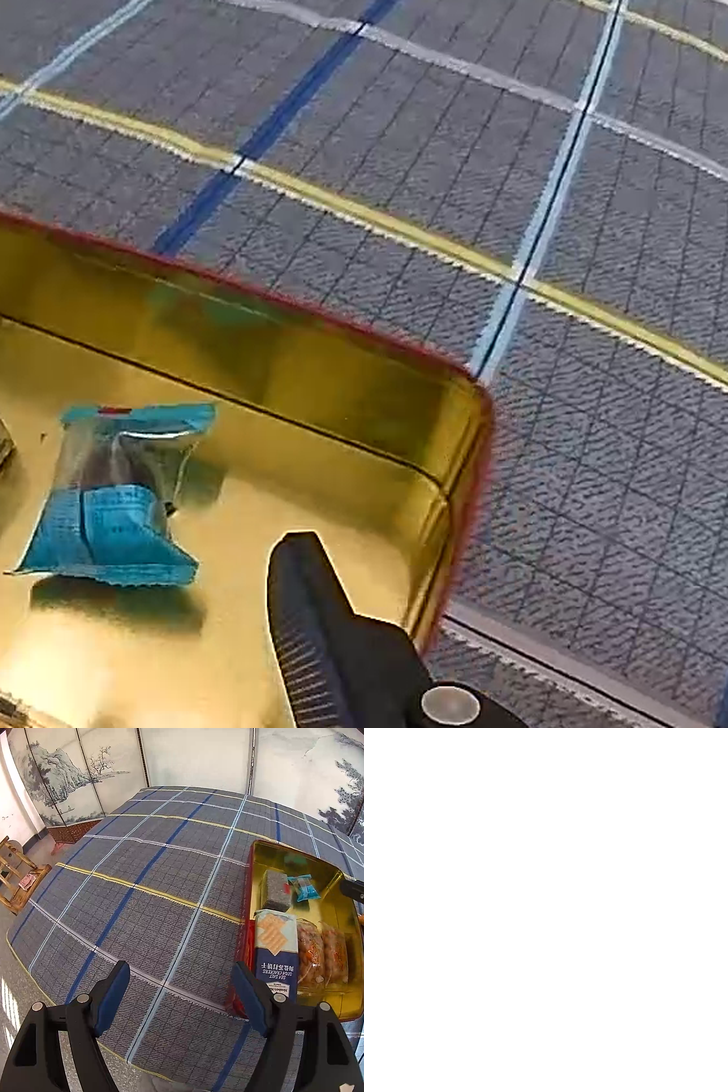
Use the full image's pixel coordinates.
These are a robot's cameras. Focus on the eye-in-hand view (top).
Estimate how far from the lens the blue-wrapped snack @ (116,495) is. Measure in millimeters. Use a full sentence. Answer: The blue-wrapped snack @ (116,495) is at a depth of 167 mm.
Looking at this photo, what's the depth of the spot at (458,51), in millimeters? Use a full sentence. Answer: Relative to the camera, the spot at (458,51) sits at a depth of 335 mm.
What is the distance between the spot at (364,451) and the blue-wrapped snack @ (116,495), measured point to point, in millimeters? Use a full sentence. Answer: The 3D distance between the spot at (364,451) and the blue-wrapped snack @ (116,495) comes to 69 mm.
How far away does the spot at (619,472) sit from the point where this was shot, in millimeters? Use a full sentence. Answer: Judging by eye, the spot at (619,472) is 218 mm from the camera.
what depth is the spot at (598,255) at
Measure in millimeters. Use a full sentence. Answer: The depth at the spot at (598,255) is 267 mm.
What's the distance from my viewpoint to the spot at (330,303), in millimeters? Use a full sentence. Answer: The distance between the lens and the spot at (330,303) is 242 mm.
